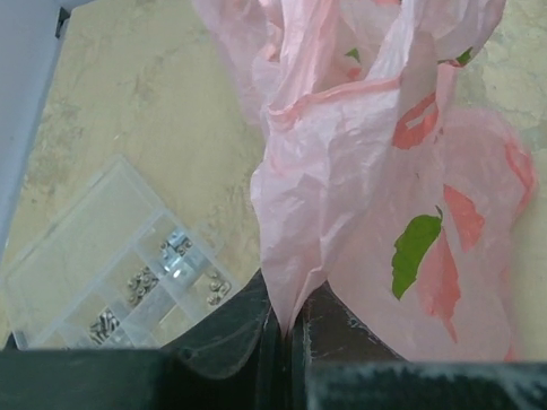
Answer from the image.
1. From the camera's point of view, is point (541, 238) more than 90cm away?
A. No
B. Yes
A
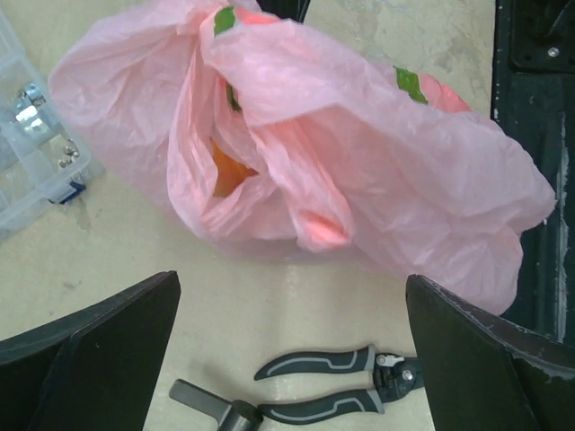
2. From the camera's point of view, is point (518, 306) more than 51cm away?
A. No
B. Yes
A
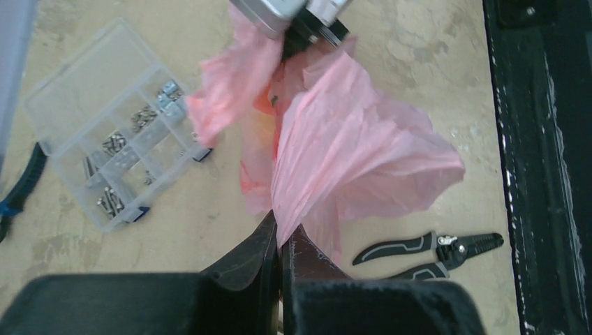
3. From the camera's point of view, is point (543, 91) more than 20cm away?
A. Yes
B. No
A
